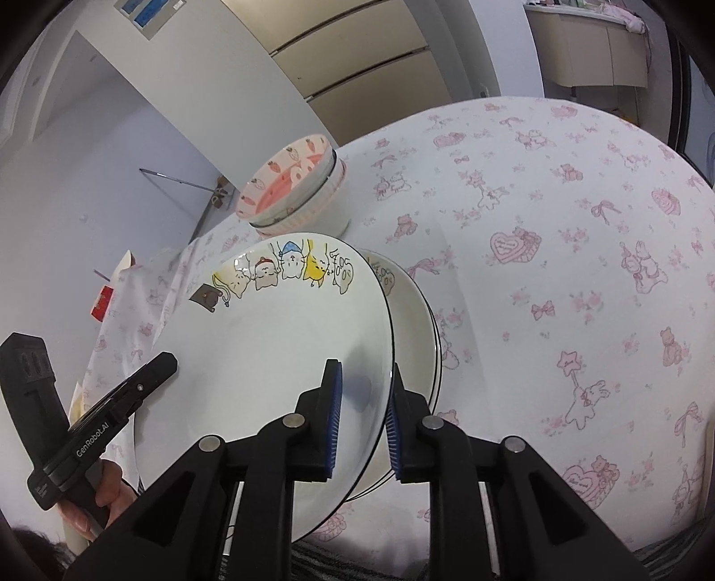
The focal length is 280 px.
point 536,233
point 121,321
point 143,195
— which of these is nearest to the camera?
point 536,233

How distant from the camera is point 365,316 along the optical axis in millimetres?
137

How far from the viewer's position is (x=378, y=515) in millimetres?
147

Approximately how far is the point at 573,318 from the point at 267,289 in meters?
0.226

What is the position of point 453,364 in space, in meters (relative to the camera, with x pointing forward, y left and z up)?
(0.180, -0.068, -0.047)

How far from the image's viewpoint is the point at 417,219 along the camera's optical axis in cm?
26.2

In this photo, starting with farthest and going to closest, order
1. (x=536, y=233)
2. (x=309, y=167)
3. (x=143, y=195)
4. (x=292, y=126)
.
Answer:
(x=143, y=195) → (x=292, y=126) → (x=309, y=167) → (x=536, y=233)

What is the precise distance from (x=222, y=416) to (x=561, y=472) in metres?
0.226

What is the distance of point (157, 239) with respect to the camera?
222.2 centimetres

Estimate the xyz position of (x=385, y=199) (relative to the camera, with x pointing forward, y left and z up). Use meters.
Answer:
(0.298, -0.034, 0.112)

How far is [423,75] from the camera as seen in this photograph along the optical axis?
2.448 ft

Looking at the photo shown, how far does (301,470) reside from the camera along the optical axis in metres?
0.064

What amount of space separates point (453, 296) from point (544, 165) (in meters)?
0.187

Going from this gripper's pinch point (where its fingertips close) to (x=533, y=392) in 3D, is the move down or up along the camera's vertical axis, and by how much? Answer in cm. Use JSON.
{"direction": "down", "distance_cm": 2.5}

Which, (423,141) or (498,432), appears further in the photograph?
(423,141)

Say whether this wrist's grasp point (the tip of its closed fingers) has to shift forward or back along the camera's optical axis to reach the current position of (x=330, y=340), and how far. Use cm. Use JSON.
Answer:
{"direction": "forward", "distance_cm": 2.4}

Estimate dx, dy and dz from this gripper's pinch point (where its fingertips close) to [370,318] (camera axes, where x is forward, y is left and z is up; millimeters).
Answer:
(2, -6, 27)

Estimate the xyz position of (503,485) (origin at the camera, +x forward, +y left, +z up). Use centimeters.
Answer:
(5.3, -3.9, -5.0)

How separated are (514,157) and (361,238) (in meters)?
0.200

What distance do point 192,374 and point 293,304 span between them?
0.325 feet

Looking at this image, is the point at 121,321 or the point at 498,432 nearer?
the point at 498,432

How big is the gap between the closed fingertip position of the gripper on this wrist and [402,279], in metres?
0.077

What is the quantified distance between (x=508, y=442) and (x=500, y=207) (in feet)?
0.726

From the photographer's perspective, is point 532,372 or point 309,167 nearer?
point 532,372

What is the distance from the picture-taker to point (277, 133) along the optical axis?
4.693ft

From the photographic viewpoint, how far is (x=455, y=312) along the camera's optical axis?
19.9 cm

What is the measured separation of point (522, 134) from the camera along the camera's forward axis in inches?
9.86
